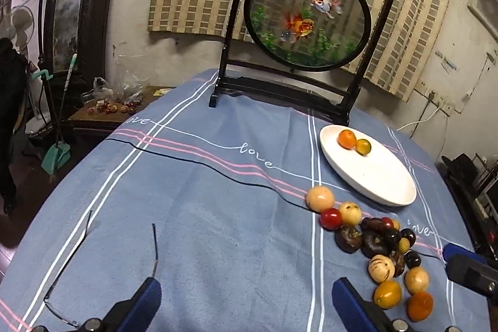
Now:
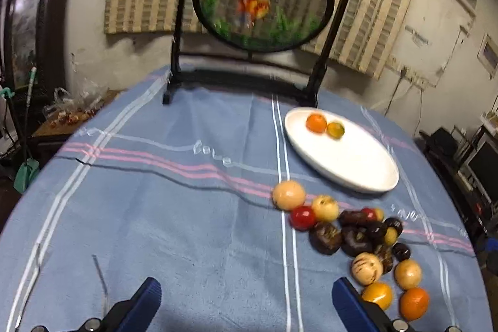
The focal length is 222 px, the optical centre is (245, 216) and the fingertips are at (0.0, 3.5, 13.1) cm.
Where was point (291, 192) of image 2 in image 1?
[322, 196]
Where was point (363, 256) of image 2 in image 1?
[379, 256]
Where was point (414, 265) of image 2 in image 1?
[423, 272]
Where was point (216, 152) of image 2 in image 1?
[259, 154]
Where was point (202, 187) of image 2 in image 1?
[247, 182]
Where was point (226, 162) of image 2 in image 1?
[268, 164]
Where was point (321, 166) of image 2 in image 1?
[349, 178]
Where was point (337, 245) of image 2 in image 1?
[357, 246]
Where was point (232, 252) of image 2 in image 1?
[271, 238]
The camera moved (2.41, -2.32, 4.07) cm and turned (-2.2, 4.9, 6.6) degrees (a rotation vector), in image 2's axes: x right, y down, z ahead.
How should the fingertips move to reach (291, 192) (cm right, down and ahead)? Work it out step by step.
Match in image 1: (322, 196)
Lens distortion: too large to triangulate
Depth by eye: about 28.1 cm
Right of the camera = (x - centre x) * depth / focal length = (291 - 245) * 28.1 / 222 = 5.8 cm
Down from the camera = (y - centre y) * depth / focal length = (192 - 216) * 28.1 / 222 = -3.0 cm
From the fingertips = (right, down, depth) - fingertips = (5.8, -3.0, 28.1) - (0.0, 3.5, 13.1) = (5.8, -6.5, 15.0) cm
Between the fingers? no
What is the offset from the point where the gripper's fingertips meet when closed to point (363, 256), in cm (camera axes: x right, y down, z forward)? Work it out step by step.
Match in image 1: (379, 256)
Lens distortion: large, but it has little effect on this depth
With the camera's turn undone = (379, 256) rotated by (2.2, -4.9, -6.6) degrees = (357, 232)
Parallax in y = 232 - 256 = -24 px
Pixels from centre = 232 - 216 = 16 px
Depth = (focal length * move down - pixels from centre * move ahead) / parallax = (222 * (-2.32) - 16 * 4.07) / (-24) = (-515.04 - 65.12) / (-24) = -580.16 / (-24) = 24.2 cm
Right of the camera: about 14.4 cm
Down from the camera: about 4.8 cm
From the fingertips = (right, down, depth) - fingertips = (14.4, 4.8, 24.2) - (0.0, 3.5, 13.1) = (14.4, 1.3, 11.1) cm
Between the fingers? no
